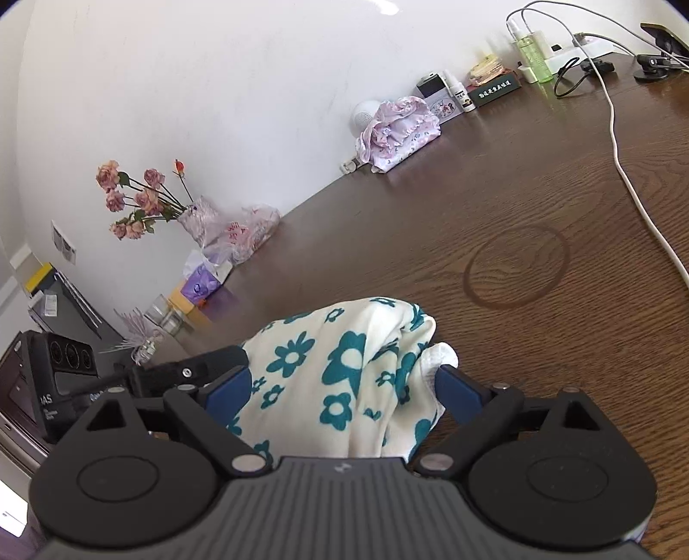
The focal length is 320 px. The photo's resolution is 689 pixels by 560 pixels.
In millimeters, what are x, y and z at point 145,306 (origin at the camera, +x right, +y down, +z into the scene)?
(-1376, 98, 1923)

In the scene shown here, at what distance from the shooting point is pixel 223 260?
0.851m

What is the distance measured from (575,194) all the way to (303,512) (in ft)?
0.833

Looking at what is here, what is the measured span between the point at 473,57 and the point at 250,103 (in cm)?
58.5

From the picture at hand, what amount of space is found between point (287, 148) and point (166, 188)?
470 millimetres

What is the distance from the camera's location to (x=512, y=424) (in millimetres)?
71

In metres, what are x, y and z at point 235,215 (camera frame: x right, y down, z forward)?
(-0.362, -0.252, 1.004)

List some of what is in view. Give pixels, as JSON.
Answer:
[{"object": "white cable", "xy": [642, 209]}]

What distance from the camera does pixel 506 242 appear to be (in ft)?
0.689

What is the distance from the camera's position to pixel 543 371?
0.128 metres

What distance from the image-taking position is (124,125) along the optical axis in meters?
0.895

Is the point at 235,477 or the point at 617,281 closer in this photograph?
the point at 235,477

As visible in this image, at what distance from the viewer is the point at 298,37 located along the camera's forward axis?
590mm

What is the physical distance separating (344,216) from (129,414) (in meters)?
0.488

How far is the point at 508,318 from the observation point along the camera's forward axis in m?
0.165

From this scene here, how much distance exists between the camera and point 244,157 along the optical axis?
88.0 cm

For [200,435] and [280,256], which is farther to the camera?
[280,256]

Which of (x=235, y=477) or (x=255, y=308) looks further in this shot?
(x=255, y=308)
